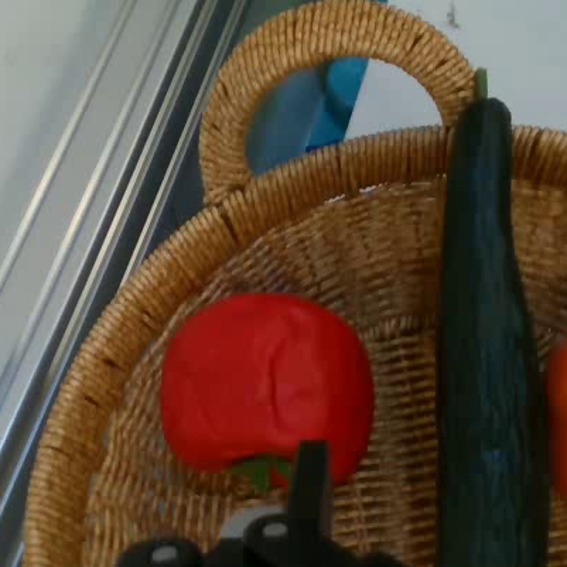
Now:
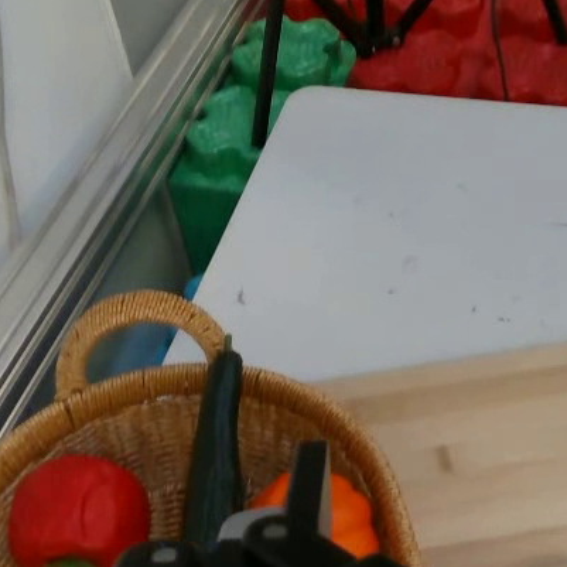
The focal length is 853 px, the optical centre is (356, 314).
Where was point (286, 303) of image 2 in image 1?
[525, 22]
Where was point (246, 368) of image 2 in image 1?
[515, 128]
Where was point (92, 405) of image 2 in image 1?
[262, 208]
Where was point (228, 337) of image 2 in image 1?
[480, 73]
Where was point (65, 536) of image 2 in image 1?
[251, 429]
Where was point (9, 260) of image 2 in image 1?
[115, 2]
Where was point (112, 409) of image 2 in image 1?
[293, 212]
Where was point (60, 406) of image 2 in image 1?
[213, 214]
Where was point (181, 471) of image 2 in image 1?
[404, 300]
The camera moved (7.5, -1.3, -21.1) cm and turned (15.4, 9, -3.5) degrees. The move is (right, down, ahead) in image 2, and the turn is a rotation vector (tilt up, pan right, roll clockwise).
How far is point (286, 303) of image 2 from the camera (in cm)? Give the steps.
In image 1: (525, 22)
Lens distortion: small
Corrected for the turn = (525, 22) rotated by (-15.4, -9, 3.5) degrees = (393, 271)
Parallax in x = 393 - 286 = 107 px
Pixels from centre = 393 - 356 = 37 px
Depth = (focal length · move right - pixels from centre · move ahead) / parallax = (853 · 7.5 - 37 · (-21.1)) / 107 = (6397.5 - (-780.7)) / 107 = 7178.2 / 107 = 67.1 cm
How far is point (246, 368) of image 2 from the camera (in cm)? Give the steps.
In image 1: (515, 128)
Lens distortion: small
Corrected for the turn = (515, 128) rotated by (-15.4, -9, 3.5) degrees = (380, 367)
Parallax in x = 380 - 246 = 134 px
Pixels from centre = 380 - 356 = 24 px
Depth = (focal length · move right - pixels from centre · move ahead) / parallax = (853 · 7.5 - 24 · (-21.1)) / 134 = (6397.5 - (-506.4)) / 134 = 6903.9 / 134 = 51.5 cm
